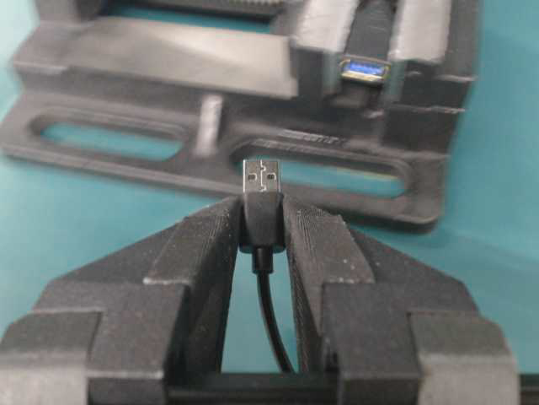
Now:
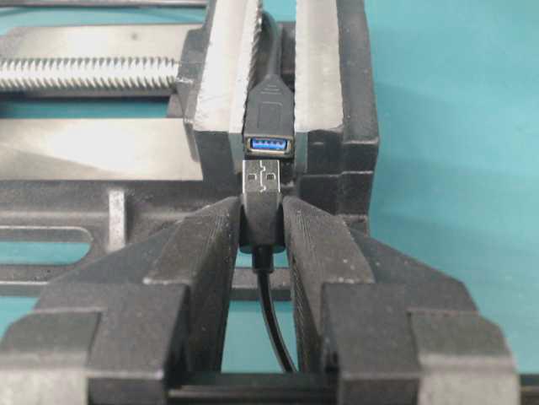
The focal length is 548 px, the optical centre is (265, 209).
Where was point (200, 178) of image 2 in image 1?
[294, 94]
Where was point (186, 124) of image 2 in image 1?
[290, 38]
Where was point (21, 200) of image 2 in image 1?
[126, 94]
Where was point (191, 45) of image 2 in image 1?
out of view
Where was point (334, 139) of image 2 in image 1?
[431, 71]
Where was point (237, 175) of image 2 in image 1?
[329, 96]
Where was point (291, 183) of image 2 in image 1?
[380, 111]
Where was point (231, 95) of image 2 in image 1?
[336, 16]
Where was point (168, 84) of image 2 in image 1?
[278, 2]
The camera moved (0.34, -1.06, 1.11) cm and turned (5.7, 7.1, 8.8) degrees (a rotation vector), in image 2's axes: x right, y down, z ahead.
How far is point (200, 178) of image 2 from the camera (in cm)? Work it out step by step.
Match in image 1: (294, 94)
Lens distortion: small
Corrected for the turn = (294, 94) rotated by (-5.7, -7.1, -8.8) degrees = (213, 152)
Shift in y = 152 - 178 = -26 px
Pixels from centre = 152 - 209 = -57 px
Depth = (focal length * move down - pixels from centre * move ahead) / shift = (548 * (-1.06) - (-57) * 1.11) / (-26) = (-580.88 - (-63.27)) / (-26) = -517.61 / (-26) = 19.9 cm
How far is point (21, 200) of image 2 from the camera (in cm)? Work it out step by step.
Match in image 1: (126, 94)
Lens distortion: small
Corrected for the turn = (126, 94) rotated by (-5.7, -7.1, -8.8) degrees = (41, 175)
Shift in y = 175 - 200 = -25 px
Pixels from centre = 175 - 209 = -34 px
Depth = (focal length * move down - pixels from centre * move ahead) / shift = (548 * (-1.06) - (-34) * 1.11) / (-25) = (-580.88 - (-37.74)) / (-25) = -543.14 / (-25) = 21.7 cm
